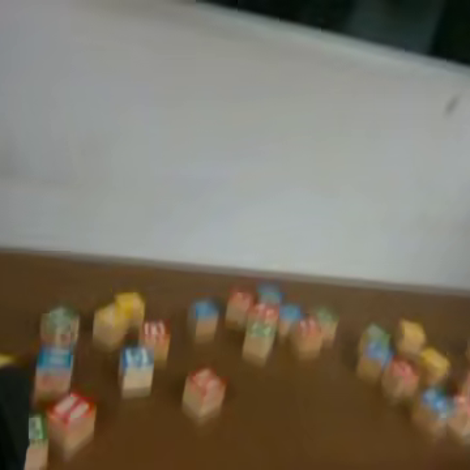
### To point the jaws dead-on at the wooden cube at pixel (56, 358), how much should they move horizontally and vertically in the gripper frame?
It's 0.179 metres to the left and 0.220 metres down in the gripper's frame.

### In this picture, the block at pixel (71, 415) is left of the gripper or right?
Left, that's it.

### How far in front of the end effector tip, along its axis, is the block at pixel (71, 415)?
About 0.185 metres along the axis.

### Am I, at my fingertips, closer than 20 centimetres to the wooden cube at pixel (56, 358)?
nope

